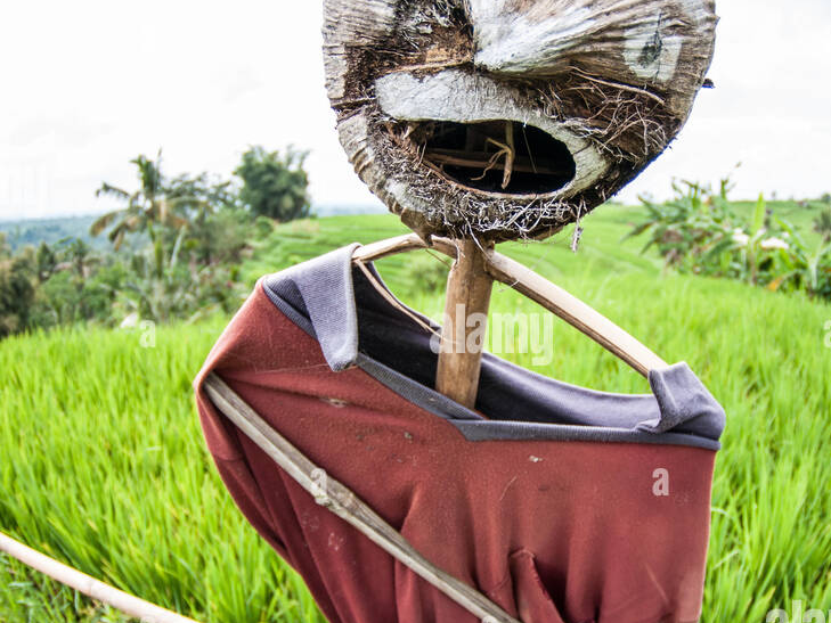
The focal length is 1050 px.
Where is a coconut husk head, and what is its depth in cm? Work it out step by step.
Position in the image: (507, 55)
Opposite edges: (326, 83), (714, 19)
Apparent span = sqrt((714 - 326)**2 + (83 - 19)**2) = 393 px
Actual span ~ 23.9 cm
Distance = focal length * actual span / apparent span = 1050 * 23.9 / 393 = 63.9 cm
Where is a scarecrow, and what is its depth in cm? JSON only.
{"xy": [456, 428], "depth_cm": 82.2}
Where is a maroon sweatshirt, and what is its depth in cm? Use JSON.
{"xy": [490, 526], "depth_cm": 85.3}
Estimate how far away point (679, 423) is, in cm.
80.4
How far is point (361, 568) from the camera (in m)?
0.907
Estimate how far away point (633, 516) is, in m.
0.841
